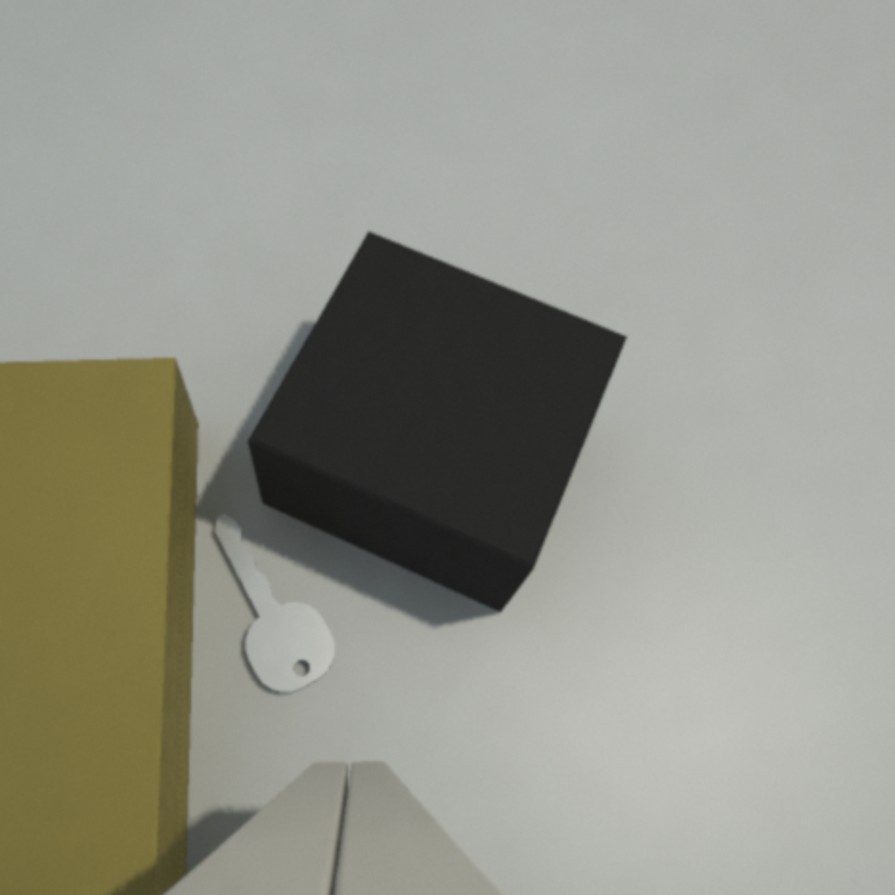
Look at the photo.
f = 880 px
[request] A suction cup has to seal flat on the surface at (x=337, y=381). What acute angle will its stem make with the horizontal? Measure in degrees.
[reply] 90 degrees
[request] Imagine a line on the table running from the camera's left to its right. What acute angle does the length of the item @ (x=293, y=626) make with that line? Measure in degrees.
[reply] 59 degrees
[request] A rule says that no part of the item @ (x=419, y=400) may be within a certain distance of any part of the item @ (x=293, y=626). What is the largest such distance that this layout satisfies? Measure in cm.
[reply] 0.8cm
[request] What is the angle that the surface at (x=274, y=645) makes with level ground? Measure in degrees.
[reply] 0 degrees
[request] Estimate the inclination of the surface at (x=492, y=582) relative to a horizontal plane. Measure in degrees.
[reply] 90 degrees
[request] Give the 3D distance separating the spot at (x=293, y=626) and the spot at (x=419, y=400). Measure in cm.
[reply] 6.3cm
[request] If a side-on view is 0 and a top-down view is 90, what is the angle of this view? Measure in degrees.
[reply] 66 degrees
